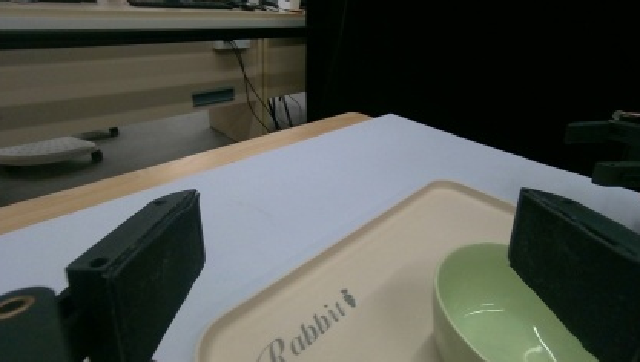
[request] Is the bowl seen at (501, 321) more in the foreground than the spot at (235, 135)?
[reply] Yes
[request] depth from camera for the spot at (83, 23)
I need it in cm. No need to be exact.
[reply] About 94 cm.
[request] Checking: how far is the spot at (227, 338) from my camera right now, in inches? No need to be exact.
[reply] Estimated at 9 in.
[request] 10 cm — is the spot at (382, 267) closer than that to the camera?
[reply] No
